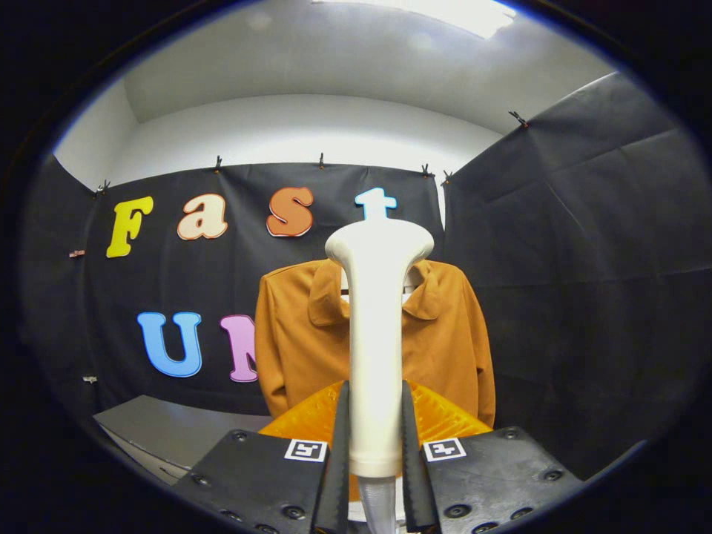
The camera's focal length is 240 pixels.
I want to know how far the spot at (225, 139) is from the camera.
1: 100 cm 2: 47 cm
1
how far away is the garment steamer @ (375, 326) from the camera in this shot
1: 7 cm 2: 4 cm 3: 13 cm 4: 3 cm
3
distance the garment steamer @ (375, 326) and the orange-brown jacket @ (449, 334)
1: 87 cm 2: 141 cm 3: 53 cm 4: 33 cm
4
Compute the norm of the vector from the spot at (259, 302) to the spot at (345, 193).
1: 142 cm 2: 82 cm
2
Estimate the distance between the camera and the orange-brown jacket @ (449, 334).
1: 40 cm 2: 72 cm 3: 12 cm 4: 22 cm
1
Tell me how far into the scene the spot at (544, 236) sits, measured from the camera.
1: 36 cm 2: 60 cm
2
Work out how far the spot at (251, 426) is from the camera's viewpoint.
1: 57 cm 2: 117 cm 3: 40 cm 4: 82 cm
3
